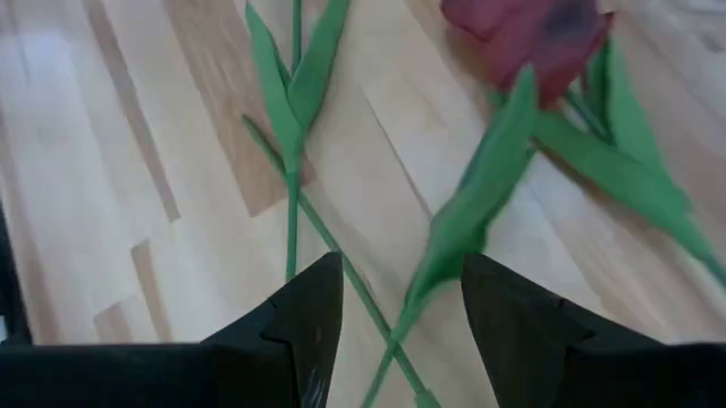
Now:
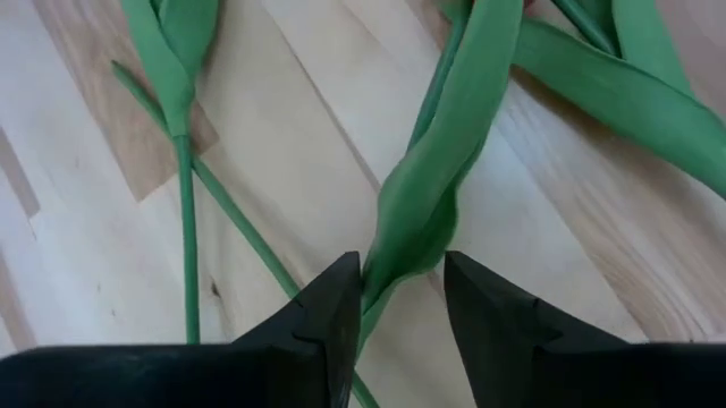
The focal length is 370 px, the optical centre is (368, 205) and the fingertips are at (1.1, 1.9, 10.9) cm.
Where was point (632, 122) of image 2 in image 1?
[623, 190]
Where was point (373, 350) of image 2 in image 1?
[421, 339]
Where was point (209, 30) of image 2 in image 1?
[317, 102]
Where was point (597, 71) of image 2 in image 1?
[598, 152]
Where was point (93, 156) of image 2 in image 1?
[221, 182]
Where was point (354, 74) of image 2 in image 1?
[421, 138]
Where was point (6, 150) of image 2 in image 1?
[159, 172]
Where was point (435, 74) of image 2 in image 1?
[481, 142]
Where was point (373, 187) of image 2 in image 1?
[427, 216]
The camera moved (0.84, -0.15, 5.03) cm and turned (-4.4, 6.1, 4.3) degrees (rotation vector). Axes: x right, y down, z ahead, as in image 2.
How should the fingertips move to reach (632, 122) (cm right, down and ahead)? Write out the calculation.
Same point in image 1: (623, 190)
Lens distortion: small
Corrected for the turn = (623, 190) rotated by (4.4, -6.1, -4.3) degrees = (568, 147)
Shift in x = 568 - 632 = -64 px
Pixels from centre = 568 - 368 = 200 px
Depth = (focal length * move right - pixels from centre * move ahead) / shift = (370 * 0.84 - 200 * 5.03) / (-64) = (310.8 - 1006) / (-64) = -695.2 / (-64) = 10.9 cm
Right of the camera = (x - centre x) * depth / focal length = (632 - 368) * 10.9 / 370 = 7.8 cm
Down from the camera = (y - centre y) * depth / focal length = (122 - 205) * 10.9 / 370 = -2.4 cm
Offset = (right, down, depth) - fingertips = (7.8, -2.4, 10.9) - (1.1, 1.9, 10.9) = (6.7, -4.3, 0.0) cm
Would the fingertips close on that exact spot? no
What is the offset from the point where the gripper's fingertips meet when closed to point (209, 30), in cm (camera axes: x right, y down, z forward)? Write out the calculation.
Same point in image 1: (317, 102)
Lens distortion: small
Corrected for the turn = (317, 102) rotated by (4.4, -6.1, -4.3) degrees = (265, 74)
Shift in x = 265 - 209 = 56 px
Pixels from centre = 265 - 368 = -103 px
Depth = (focal length * move right - pixels from centre * move ahead) / shift = (370 * 0.84 - (-103) * 5.03) / 56 = (310.8 - (-518.09)) / 56 = 828.89 / 56 = 14.8 cm
Right of the camera ≈ -6.5 cm
Down from the camera ≈ -7.1 cm
Offset = (right, down, depth) - fingertips = (-6.5, -7.1, 14.8) - (1.1, 1.9, 10.9) = (-7.6, -9.0, 3.9) cm
Would the fingertips close on that exact spot? no
